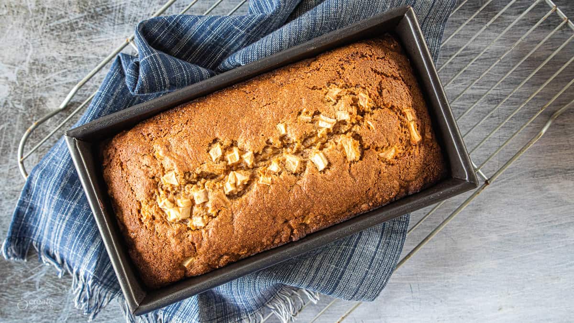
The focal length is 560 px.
> Before the grasp: does the metal loaf pan at (280, 254) fit within a 20 cm grip aperture?
Yes.
> Give me the longest visible dimension of the metal loaf pan at (280, 254). Answer in centimeters.
23.5
> What's the depth of the metal loaf pan at (280, 254) in this frame? Answer in centimeters.
35.3
